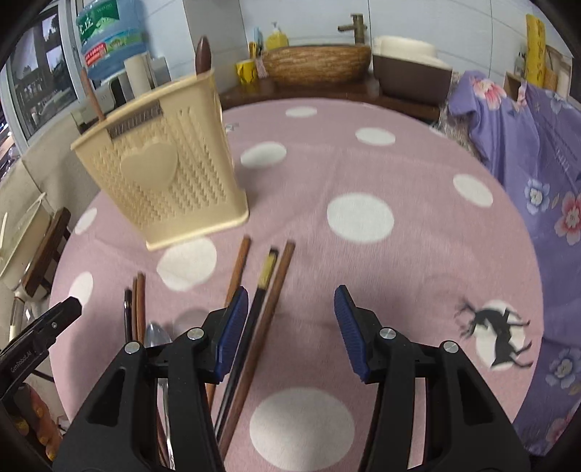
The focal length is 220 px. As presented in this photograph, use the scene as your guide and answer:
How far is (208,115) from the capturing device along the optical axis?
0.14 metres

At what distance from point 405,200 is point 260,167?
197 millimetres

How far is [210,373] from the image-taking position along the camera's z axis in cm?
6.2

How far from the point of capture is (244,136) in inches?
15.28

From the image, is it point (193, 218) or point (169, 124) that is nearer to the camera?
point (169, 124)

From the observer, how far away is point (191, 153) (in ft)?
0.54

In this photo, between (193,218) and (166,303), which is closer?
(166,303)

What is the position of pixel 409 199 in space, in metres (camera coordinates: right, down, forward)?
(0.138, -0.041, 0.232)

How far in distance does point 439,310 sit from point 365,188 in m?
0.16

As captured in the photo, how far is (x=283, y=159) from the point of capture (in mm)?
311

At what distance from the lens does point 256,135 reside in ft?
1.25

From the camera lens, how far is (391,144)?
1.036 ft

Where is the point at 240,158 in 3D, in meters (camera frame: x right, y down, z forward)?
(-0.080, -0.121, 0.333)

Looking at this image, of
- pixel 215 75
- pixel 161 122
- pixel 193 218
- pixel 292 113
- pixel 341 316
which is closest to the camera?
pixel 341 316

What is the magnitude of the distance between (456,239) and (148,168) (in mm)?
305

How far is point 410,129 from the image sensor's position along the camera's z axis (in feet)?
1.16

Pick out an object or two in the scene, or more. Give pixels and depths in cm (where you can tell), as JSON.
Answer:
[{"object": "floral purple cloth", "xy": [545, 181]}, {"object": "tap", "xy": [359, 29]}, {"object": "beige perforated utensil holder", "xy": [163, 167], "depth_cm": 16.3}, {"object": "metal spoon", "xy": [157, 335], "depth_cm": 14.4}, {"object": "pink dotted round table", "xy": [399, 174], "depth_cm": 26.3}]

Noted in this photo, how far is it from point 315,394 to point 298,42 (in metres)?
1.17
